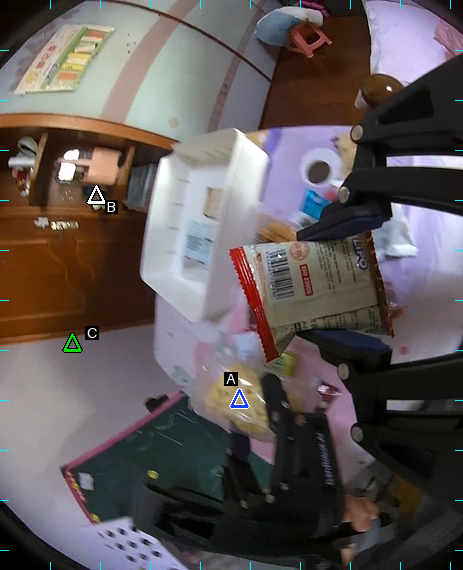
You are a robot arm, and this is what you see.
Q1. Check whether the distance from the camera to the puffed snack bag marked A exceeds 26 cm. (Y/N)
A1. N

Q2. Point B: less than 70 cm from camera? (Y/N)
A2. N

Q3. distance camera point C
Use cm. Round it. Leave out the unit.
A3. 116

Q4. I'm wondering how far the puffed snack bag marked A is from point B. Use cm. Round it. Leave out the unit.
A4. 132

